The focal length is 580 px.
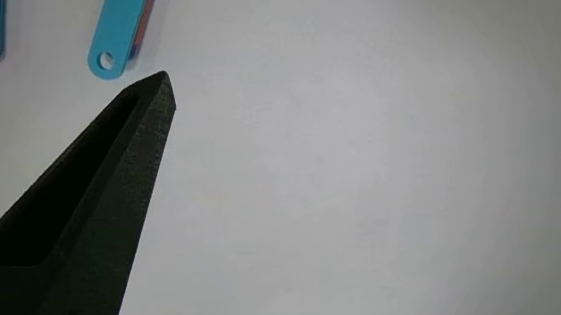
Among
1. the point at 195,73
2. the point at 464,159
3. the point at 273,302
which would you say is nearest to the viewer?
the point at 464,159

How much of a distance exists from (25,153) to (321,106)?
0.180 m

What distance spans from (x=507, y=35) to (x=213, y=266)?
206 millimetres

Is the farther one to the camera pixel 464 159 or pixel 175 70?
pixel 175 70

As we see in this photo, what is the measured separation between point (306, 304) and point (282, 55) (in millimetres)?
141

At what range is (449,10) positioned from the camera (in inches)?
10.78

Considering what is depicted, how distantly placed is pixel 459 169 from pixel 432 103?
3.7cm

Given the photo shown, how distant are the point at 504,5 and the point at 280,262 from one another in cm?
18.3

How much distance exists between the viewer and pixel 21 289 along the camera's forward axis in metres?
0.086

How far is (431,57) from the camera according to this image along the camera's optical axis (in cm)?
28.2

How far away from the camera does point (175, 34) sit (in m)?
0.315

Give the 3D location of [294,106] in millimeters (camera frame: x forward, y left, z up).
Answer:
(308, -8, 27)

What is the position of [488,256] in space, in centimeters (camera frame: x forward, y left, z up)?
(30.2, -11.0, -5.3)

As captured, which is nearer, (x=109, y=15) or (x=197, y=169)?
(x=109, y=15)

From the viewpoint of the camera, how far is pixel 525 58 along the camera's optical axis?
270mm

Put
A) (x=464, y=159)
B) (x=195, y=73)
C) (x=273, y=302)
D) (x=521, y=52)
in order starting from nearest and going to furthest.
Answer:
(x=521, y=52)
(x=464, y=159)
(x=195, y=73)
(x=273, y=302)

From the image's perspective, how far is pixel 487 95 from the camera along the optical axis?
28.0cm

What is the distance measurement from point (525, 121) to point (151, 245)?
220mm

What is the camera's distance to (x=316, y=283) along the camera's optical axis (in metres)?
0.332

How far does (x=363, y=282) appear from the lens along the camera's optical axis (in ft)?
1.064

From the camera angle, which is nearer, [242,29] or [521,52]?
[521,52]

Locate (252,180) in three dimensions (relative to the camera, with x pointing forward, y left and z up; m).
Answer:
(0.325, 0.014, -0.012)

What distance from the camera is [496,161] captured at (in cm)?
28.7
